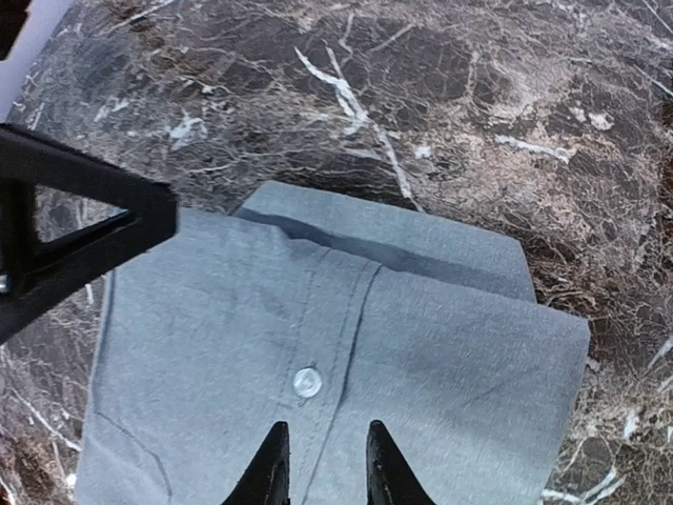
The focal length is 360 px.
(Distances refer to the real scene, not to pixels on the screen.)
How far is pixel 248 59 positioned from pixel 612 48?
0.25m

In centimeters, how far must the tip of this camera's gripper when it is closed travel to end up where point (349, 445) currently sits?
4.5

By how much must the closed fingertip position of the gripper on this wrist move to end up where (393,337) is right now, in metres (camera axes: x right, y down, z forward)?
(0.026, -0.019, 0.043)

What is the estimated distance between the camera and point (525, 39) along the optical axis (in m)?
0.17

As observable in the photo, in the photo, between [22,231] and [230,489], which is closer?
[22,231]

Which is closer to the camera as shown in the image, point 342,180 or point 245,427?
point 245,427

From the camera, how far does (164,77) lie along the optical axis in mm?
244

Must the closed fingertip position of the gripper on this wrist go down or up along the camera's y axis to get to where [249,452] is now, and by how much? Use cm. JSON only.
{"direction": "down", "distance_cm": 3.6}

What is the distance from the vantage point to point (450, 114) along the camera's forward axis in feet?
0.58

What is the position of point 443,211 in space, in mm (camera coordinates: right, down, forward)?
(57, -20, 170)

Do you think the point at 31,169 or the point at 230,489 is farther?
the point at 230,489

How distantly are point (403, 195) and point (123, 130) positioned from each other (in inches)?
8.81

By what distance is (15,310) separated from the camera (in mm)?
83

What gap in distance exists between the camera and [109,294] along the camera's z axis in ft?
0.60

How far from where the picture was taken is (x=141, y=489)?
0.16 meters

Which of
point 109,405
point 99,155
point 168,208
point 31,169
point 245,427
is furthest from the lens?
point 99,155

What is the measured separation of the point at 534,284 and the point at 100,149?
0.32 metres

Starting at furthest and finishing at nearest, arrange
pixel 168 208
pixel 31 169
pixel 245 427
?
pixel 245 427
pixel 168 208
pixel 31 169

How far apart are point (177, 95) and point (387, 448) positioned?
261 millimetres

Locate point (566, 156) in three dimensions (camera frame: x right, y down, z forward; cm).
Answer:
(12.6, -5.1, 15.6)

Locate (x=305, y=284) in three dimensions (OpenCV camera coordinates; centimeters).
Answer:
(-0.9, 1.3, 14.8)

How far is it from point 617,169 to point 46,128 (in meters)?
0.49

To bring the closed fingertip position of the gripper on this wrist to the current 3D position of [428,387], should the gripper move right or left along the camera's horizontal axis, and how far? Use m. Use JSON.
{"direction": "right", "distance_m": 0.039}

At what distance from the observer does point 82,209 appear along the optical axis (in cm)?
24.5

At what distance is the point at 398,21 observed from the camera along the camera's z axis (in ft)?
0.65

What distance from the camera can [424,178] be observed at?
0.18 metres
